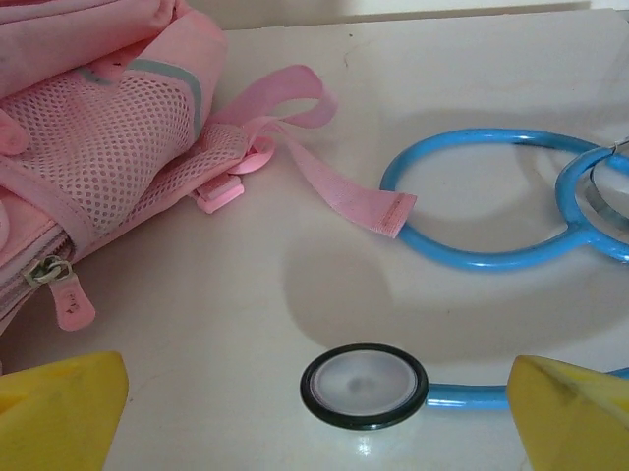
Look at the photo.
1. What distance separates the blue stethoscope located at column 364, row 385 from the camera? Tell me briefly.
6 inches from the camera.
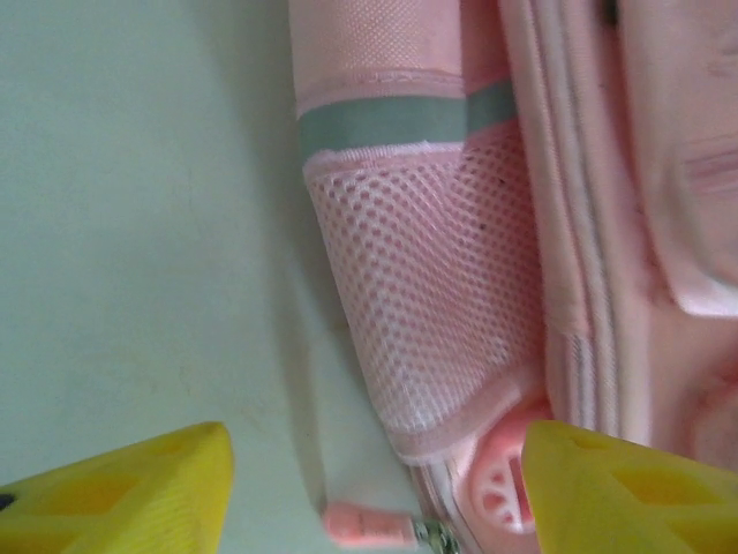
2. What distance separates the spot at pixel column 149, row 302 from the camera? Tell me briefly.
5 inches from the camera.
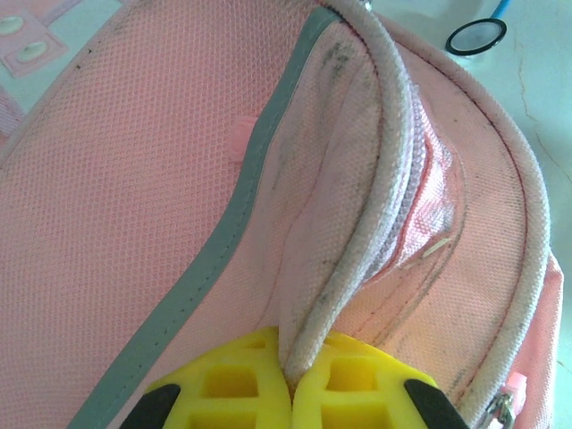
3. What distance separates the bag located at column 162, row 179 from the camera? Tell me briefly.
4 inches from the camera.
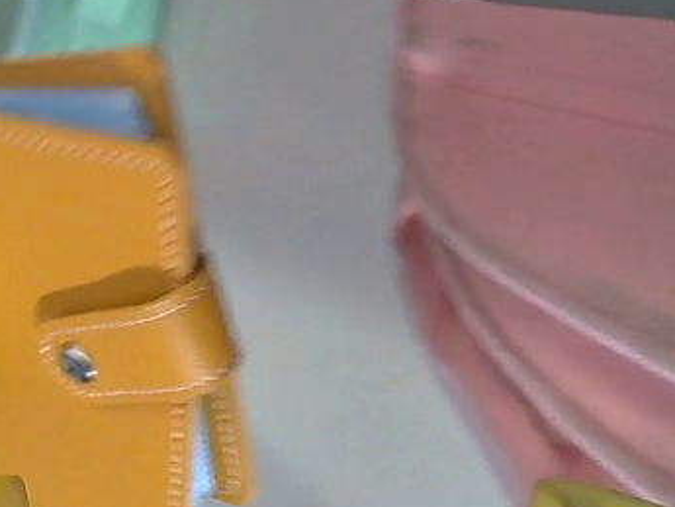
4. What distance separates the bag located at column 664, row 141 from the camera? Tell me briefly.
5 inches from the camera.
